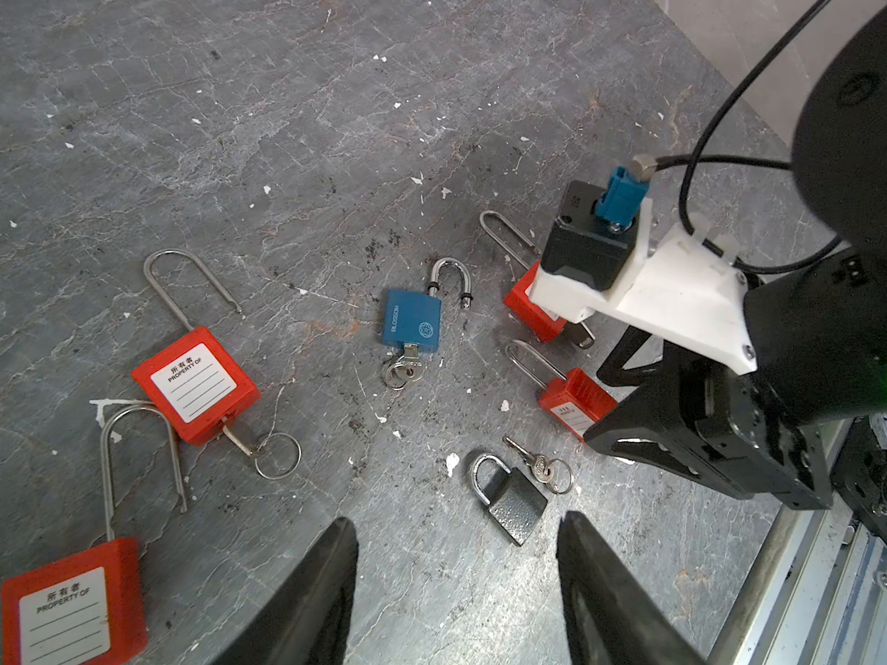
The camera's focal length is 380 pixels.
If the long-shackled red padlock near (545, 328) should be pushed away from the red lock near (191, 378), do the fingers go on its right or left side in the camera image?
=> left
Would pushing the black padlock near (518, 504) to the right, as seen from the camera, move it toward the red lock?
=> no
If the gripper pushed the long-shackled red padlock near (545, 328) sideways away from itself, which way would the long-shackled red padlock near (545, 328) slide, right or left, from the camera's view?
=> right
